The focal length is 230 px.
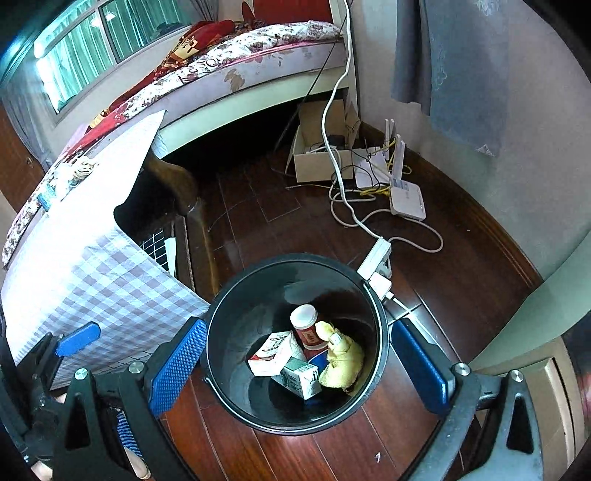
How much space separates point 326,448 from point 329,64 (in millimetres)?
1105

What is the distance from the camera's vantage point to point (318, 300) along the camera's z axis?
388 millimetres

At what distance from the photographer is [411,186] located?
62.5 cm

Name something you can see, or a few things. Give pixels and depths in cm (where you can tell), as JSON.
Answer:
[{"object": "white router", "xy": [406, 202], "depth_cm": 59.3}, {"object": "crumpled yellow tissue", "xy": [344, 365], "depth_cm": 30.1}, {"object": "red paper cup", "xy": [307, 328], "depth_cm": 38.9}, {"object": "crumpled paper wad", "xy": [79, 168]}, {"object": "cardboard box", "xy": [318, 163], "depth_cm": 69.4}, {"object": "black trash bin", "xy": [296, 258], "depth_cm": 31.5}]

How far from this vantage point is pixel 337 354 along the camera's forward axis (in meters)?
0.310

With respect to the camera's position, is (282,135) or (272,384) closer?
(272,384)

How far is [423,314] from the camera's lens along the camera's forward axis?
1.489ft

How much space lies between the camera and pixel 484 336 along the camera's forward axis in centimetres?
38.0

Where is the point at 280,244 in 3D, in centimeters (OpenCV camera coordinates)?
(-4.9, -3.2, 64.7)

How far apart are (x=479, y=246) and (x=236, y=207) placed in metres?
0.807

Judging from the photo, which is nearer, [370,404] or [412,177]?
[370,404]

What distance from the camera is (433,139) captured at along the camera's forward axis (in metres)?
0.553

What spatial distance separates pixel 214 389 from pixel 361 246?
48.5 cm

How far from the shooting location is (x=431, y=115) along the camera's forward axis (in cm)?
34.5

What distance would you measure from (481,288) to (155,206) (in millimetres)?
1098

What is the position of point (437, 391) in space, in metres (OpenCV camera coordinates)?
(0.051, 0.049, 0.060)

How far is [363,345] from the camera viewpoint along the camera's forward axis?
12.35 inches

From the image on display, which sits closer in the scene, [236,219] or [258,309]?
[258,309]
